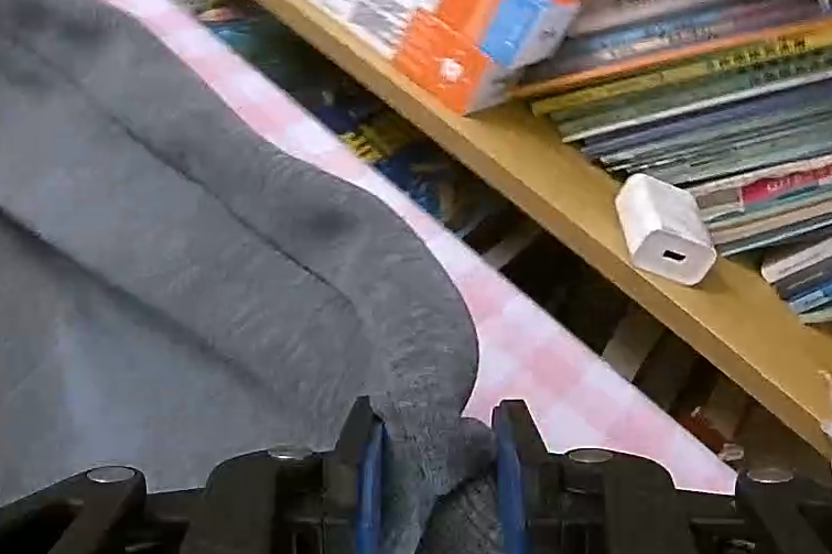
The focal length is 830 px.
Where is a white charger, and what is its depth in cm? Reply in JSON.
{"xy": [667, 245], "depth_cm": 39.8}
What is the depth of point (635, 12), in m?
0.449
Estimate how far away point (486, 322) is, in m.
0.391
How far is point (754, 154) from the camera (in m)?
0.422
